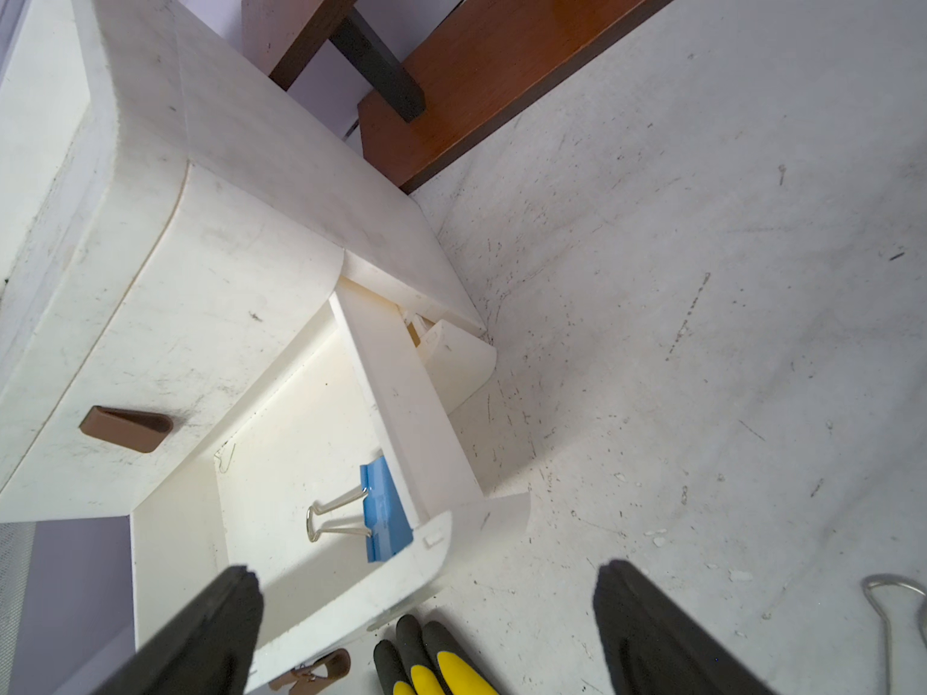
the glove lateral displacement from the jaws (centimeters; count right as positive) = 0.5
the glove approach depth from the jaw tips (centimeters) = 8.6
Aim at the glove image vertical direction = down
